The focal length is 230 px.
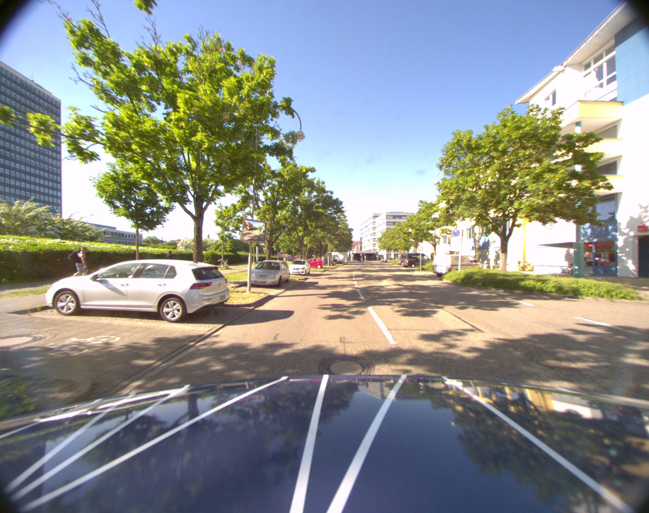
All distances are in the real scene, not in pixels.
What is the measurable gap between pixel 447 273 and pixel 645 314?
11964 millimetres

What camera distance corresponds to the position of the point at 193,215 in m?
9.43

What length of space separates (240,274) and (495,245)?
29376 mm

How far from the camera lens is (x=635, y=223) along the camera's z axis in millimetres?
16135

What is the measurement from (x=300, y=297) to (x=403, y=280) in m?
10.4

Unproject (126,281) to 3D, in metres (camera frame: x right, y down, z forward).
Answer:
(-4.71, 0.61, 5.55)

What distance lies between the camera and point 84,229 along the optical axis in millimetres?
28336

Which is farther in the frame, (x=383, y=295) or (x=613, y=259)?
(x=613, y=259)

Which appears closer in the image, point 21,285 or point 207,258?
point 21,285

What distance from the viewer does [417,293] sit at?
1126 centimetres

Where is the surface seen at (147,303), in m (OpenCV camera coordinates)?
(-4.14, 1.10, 5.42)

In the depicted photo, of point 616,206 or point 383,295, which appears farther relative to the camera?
point 616,206

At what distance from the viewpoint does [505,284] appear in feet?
38.4

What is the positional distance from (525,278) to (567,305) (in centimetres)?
466

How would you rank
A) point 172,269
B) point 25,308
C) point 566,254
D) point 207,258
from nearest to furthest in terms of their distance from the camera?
point 172,269
point 25,308
point 566,254
point 207,258

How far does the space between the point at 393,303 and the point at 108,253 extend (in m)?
17.0

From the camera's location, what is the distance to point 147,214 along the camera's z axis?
12398mm

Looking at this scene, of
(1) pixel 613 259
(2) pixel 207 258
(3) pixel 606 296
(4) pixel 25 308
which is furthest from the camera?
(2) pixel 207 258

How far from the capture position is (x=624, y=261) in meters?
16.7

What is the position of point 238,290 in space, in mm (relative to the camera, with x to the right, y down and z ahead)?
(-4336, 1720, 11654)

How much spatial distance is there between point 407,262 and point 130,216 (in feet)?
113

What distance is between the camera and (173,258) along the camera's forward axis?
687 inches

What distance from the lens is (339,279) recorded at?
18940mm
